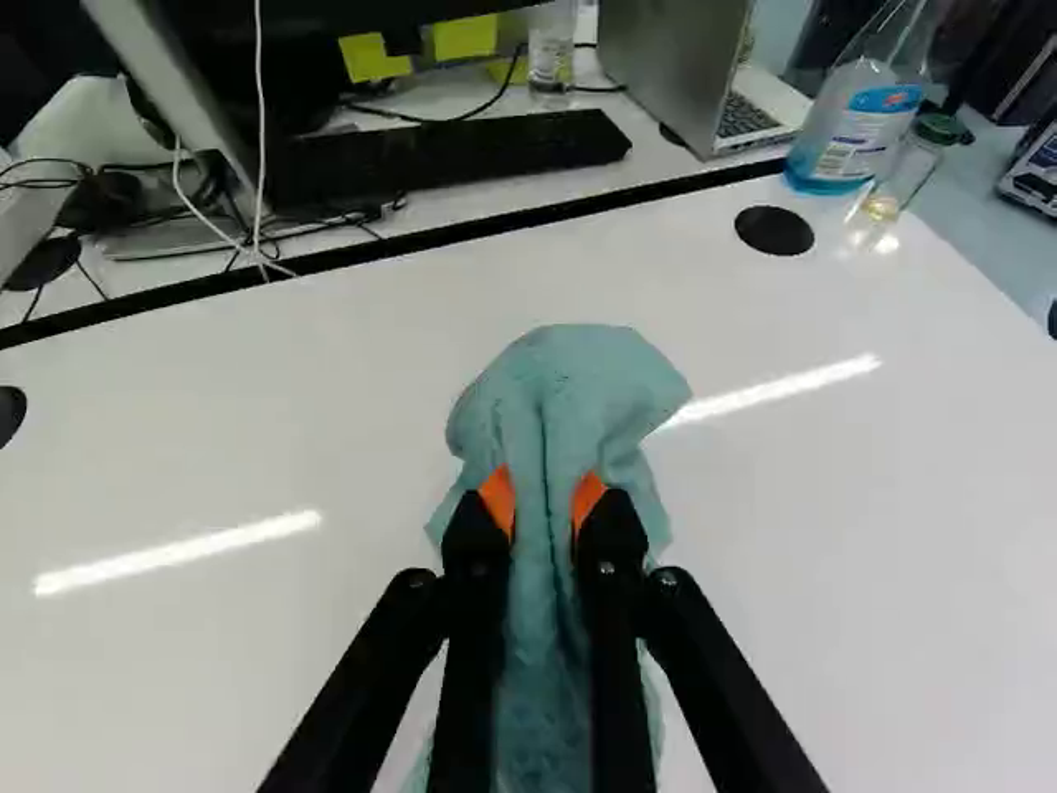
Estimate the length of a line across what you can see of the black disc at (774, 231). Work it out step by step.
True span ~ 9.1 cm
Endpoints: (737, 231), (813, 231)
Span in the image = 813 - 737 = 76 px
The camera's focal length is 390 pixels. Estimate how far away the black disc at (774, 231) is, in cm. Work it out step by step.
Depth = focal length * true span / span in the image = 390 * 9.1 / 76 = 46.7 cm
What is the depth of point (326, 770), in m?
0.078
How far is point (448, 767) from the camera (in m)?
0.079
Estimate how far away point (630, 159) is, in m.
0.526
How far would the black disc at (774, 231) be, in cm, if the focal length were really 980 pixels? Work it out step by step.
Depth = focal length * true span / span in the image = 980 * 9.1 / 76 = 117.3 cm
